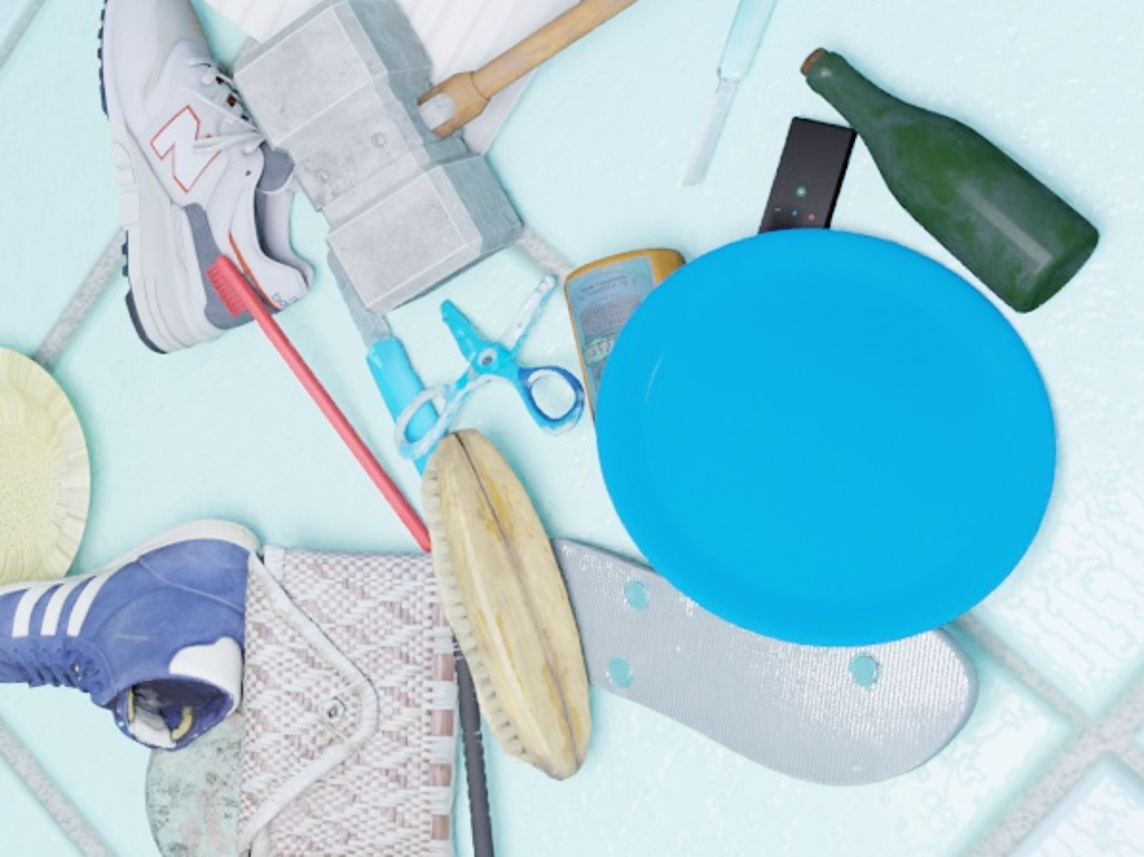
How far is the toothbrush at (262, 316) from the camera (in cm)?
102.8
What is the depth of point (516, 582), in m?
0.93
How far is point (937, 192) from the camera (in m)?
0.86
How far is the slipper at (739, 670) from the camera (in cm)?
92.2
